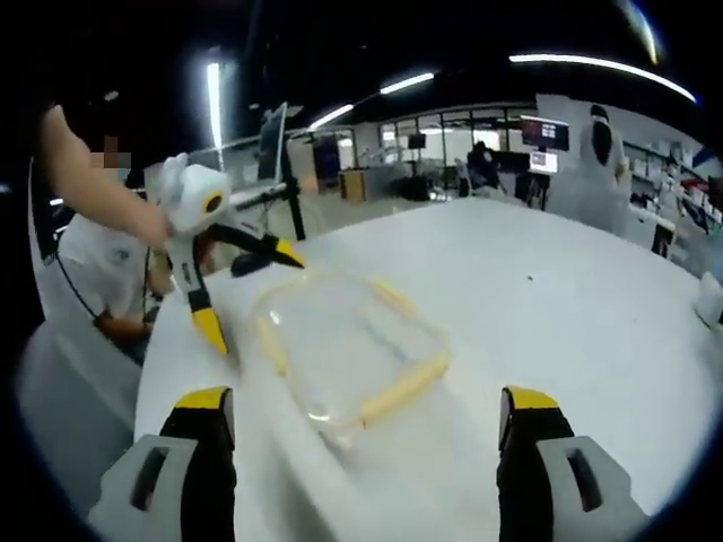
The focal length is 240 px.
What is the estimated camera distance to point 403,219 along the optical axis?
2.298ft

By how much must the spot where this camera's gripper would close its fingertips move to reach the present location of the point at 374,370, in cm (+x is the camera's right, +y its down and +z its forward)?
(-0.2, 3.6, 9.6)

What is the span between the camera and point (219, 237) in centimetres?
26.1

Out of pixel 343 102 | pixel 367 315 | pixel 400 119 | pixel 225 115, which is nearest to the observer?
pixel 367 315

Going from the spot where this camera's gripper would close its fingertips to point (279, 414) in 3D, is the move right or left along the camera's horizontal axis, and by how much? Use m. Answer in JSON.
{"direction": "left", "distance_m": 0.089}

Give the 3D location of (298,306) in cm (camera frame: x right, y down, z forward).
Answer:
(-9.7, 4.1, 34.1)

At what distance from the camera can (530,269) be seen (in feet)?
1.17

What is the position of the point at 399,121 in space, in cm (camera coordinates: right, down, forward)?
(76.7, -351.7, 449.4)

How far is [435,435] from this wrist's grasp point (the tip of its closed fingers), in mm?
84

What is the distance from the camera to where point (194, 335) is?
0.959ft

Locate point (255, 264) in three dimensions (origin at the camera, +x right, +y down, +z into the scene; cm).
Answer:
(-23.4, -2.9, 47.6)

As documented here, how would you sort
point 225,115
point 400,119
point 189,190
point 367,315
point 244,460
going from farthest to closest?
point 400,119 > point 225,115 > point 367,315 > point 189,190 > point 244,460

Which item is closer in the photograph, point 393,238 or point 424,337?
point 424,337

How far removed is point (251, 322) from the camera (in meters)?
0.31

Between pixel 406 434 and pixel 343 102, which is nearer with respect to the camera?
pixel 406 434

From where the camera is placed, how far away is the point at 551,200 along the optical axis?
2.04 meters

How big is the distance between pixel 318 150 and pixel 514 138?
4145 mm

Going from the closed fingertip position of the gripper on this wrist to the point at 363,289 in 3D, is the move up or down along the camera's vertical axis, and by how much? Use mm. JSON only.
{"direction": "up", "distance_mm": 38}

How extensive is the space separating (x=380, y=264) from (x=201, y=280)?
0.30 m

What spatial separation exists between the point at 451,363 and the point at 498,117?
17.330 feet

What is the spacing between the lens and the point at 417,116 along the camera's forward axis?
14.113 ft

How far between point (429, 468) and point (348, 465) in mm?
60

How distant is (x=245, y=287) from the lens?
1.367 feet

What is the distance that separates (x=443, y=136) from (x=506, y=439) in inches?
213.91

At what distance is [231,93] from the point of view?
2.61 meters

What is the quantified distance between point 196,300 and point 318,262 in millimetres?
296

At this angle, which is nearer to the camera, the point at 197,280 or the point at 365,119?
the point at 197,280
